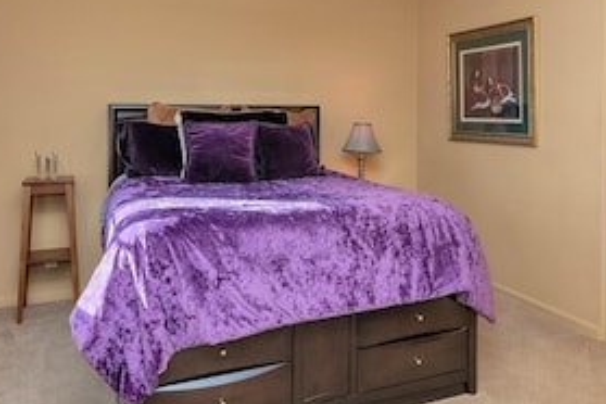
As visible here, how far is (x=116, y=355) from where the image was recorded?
7.67ft

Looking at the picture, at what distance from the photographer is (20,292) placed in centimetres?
409

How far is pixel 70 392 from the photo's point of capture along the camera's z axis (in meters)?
3.15

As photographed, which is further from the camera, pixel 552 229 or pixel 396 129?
pixel 396 129

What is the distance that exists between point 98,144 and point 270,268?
244 cm

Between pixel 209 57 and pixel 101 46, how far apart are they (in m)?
0.76

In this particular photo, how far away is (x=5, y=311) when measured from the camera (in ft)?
14.1

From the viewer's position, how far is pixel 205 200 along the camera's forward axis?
3.03 metres

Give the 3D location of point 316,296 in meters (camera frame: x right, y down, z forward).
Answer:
(0.06, 0.37, 2.58)

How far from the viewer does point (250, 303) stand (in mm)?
2485

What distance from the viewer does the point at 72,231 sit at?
13.5 feet

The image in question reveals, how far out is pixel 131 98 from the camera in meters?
4.50

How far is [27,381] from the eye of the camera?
129 inches

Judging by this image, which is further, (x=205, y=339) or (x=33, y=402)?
(x=33, y=402)

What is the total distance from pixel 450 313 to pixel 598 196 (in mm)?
1319

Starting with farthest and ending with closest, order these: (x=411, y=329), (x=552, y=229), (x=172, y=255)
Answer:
1. (x=552, y=229)
2. (x=411, y=329)
3. (x=172, y=255)

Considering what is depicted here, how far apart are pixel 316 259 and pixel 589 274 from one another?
1.96m

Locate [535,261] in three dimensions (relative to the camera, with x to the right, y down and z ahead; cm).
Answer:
(156, 39, 409)

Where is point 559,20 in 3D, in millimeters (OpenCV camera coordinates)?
(1612, -1138, 3624)

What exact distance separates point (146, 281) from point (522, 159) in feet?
9.18

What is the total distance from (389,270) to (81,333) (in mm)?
1237

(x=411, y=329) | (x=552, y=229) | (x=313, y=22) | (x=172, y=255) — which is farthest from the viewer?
(x=313, y=22)
